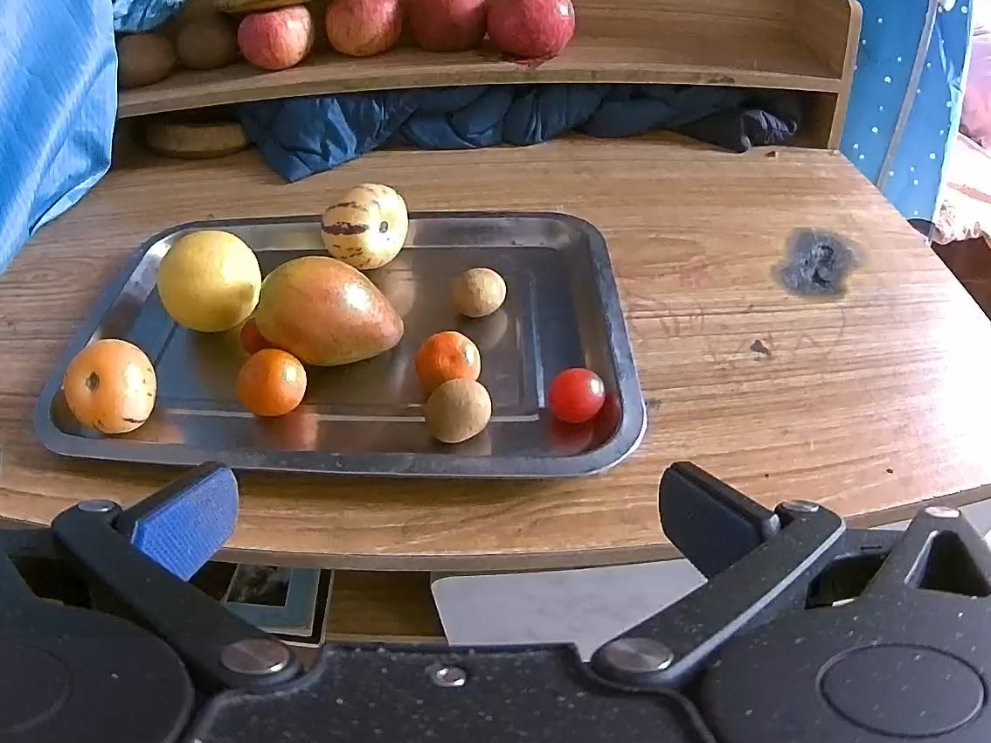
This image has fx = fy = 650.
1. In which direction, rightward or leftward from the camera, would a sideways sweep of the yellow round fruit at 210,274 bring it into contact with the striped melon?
Rightward
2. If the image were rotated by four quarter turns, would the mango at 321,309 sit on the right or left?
Left
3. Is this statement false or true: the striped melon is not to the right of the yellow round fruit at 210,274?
False
